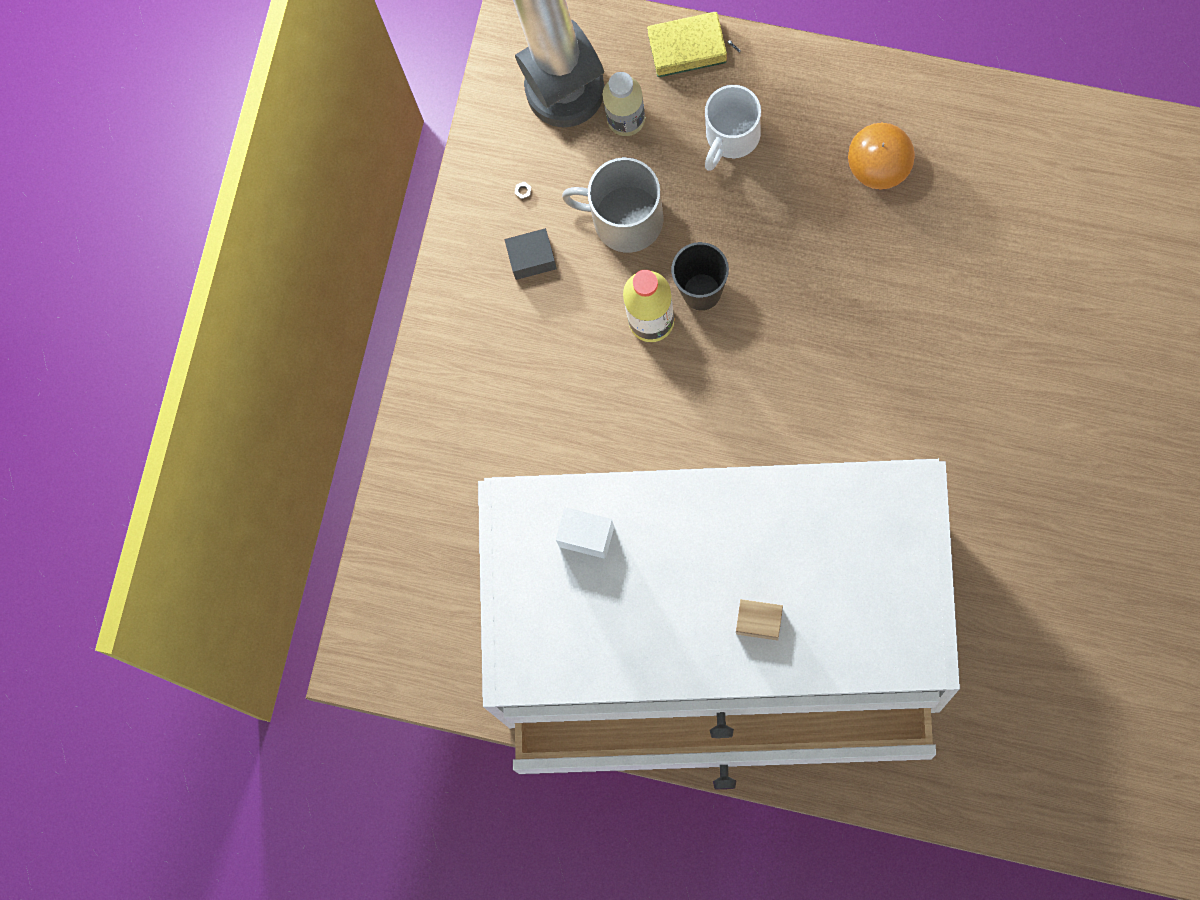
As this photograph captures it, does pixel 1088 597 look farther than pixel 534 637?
Yes

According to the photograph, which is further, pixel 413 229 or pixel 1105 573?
pixel 413 229

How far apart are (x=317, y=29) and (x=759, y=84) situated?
58.4cm

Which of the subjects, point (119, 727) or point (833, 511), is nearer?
point (833, 511)

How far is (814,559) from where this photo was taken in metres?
2.647

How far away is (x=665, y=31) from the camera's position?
305.4 centimetres

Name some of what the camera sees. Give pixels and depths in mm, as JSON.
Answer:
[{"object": "mug", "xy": [731, 123], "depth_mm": 3055}, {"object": "bottle", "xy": [624, 104], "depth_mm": 2965}]

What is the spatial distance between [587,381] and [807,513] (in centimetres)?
45.5

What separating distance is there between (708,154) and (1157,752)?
926mm

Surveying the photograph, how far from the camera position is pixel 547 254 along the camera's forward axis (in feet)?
9.837

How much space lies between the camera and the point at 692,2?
12.740 feet

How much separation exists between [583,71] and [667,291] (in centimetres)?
31.1

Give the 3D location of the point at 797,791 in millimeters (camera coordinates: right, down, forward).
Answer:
(242, 418, 2883)

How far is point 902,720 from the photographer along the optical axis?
9.134 ft

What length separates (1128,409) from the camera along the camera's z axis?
295.1 cm

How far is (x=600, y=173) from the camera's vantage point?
2.952 meters

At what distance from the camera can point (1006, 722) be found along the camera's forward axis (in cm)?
288.4

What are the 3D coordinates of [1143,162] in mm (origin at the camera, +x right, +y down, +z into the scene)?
(695, -368, 3013)
